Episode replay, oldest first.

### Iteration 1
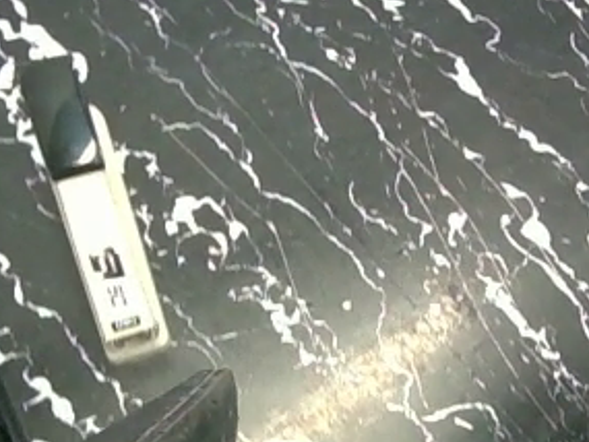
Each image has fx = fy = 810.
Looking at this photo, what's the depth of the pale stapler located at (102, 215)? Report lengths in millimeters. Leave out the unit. 406
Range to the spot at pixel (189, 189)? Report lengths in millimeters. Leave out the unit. 467

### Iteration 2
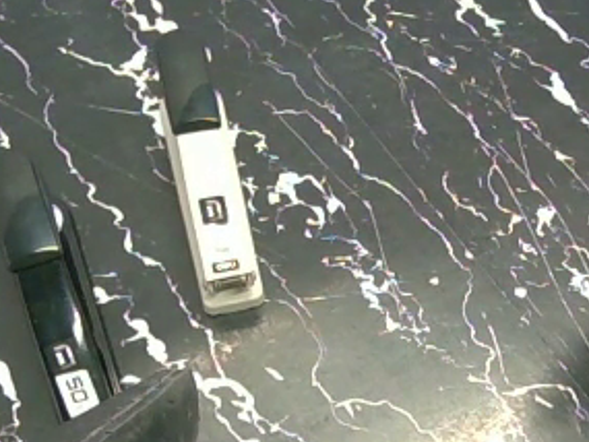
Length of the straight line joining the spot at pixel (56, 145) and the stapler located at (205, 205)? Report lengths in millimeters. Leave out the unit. 121
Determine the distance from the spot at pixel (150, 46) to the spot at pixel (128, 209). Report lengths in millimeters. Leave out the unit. 121
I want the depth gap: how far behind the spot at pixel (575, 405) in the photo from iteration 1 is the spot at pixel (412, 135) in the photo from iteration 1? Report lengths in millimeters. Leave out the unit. 68
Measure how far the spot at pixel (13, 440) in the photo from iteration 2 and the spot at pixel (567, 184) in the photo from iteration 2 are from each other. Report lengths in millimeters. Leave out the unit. 335
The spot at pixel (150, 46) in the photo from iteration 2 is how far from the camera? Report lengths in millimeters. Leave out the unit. 536
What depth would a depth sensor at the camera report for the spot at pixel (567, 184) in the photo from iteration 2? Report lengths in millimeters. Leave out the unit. 480
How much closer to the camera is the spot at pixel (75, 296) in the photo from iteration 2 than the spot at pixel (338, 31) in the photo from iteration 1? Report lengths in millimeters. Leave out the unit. 119
